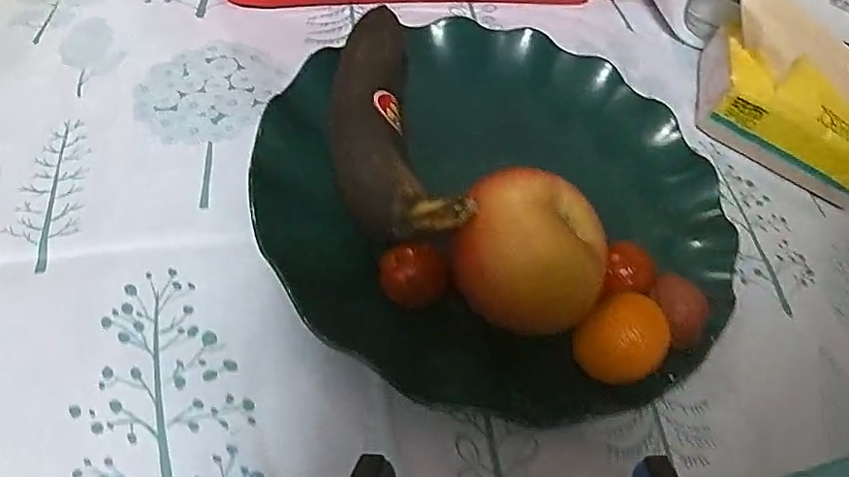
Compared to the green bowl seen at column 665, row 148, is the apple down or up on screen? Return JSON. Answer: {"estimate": "down"}
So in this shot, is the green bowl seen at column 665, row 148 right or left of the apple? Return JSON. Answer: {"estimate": "right"}
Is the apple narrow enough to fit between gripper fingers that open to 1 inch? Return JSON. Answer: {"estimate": false}
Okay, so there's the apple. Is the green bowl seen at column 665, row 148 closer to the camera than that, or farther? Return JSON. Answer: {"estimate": "farther"}
